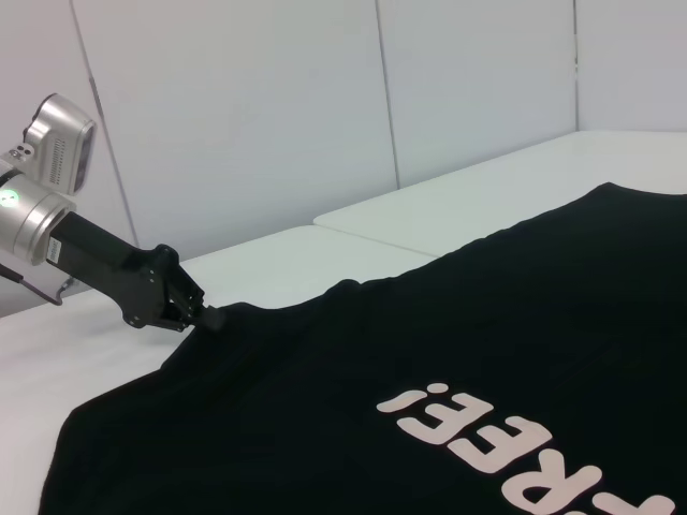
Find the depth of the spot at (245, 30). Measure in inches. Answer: I'd say 33.0 inches.
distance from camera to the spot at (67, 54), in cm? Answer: Roughly 74.8 centimeters.
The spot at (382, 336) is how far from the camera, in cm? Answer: Roughly 50.4 centimeters.
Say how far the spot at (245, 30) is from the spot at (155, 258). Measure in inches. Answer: Estimated: 16.7 inches.
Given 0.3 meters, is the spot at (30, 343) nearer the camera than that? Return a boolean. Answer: false
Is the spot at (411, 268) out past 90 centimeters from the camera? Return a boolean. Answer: false
